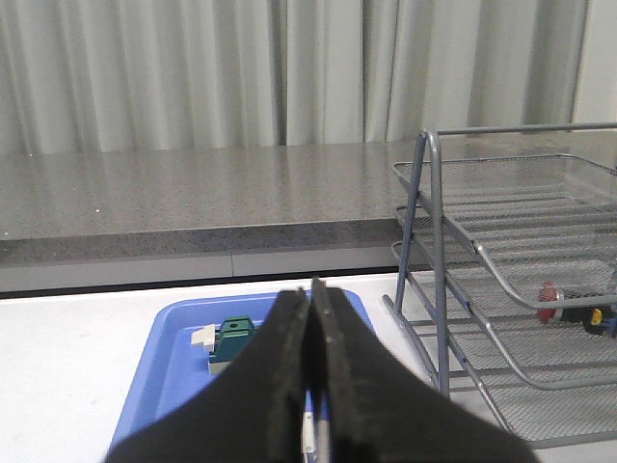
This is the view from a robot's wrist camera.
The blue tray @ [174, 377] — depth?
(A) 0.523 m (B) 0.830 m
A

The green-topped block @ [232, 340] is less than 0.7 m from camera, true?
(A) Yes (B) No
A

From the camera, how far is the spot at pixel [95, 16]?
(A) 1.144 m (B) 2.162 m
A

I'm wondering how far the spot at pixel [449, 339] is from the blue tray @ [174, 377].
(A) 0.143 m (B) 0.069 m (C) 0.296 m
C

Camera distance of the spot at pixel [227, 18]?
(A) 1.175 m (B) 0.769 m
A

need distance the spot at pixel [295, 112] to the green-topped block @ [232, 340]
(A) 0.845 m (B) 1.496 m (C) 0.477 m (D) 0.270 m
A

